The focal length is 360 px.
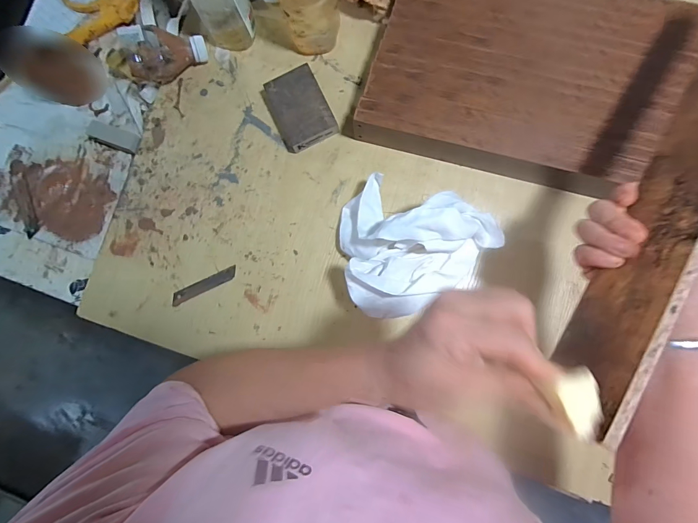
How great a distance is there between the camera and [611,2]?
43.4 cm

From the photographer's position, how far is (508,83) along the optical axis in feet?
1.430

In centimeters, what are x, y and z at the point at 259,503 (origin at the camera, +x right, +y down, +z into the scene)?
(-5.5, 14.8, 21.8)

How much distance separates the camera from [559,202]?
1.522ft

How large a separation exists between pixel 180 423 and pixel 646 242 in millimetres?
396

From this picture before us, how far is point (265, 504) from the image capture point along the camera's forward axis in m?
0.217

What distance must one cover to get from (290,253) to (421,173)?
0.216 meters

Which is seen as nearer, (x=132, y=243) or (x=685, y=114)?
(x=685, y=114)

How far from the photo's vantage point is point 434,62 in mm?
442

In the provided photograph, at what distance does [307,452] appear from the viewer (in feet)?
0.850

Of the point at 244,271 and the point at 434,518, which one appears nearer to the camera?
the point at 434,518

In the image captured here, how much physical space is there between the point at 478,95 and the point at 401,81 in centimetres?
9.5

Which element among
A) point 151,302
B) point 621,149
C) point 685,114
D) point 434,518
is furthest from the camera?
point 151,302

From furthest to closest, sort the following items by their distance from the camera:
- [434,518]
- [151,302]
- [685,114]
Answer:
[151,302], [685,114], [434,518]

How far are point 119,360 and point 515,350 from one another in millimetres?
1661

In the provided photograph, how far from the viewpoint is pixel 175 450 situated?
0.871 feet

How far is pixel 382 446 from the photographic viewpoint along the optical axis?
0.969 feet

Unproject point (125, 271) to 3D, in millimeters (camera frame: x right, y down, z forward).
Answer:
(-327, 14, 521)

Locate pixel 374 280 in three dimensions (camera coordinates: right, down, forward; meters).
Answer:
(0.029, 0.022, 0.408)

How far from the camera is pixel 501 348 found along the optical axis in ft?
0.687

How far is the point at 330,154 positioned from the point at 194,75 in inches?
9.43

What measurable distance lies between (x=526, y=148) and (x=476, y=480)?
14.23 inches

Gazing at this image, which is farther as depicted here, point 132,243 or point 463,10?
point 132,243
